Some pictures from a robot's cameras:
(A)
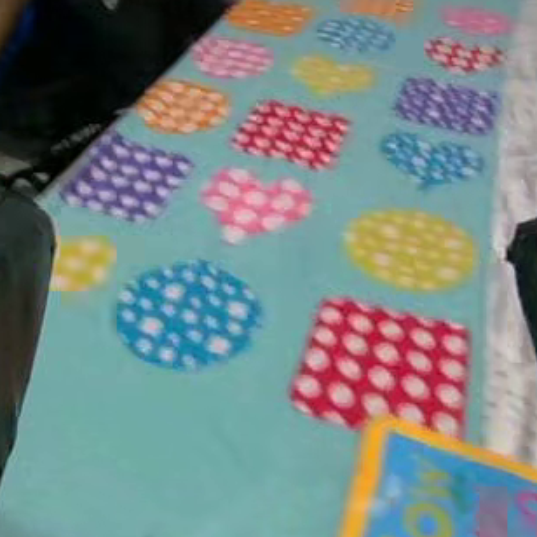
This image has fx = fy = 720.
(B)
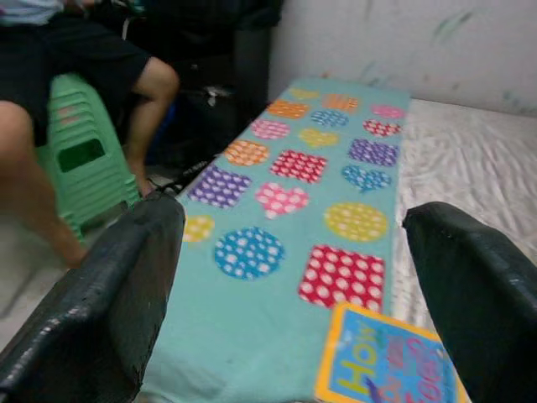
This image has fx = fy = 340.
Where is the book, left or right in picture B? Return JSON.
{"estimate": "right"}
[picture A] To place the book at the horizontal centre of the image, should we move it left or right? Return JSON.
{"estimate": "left"}
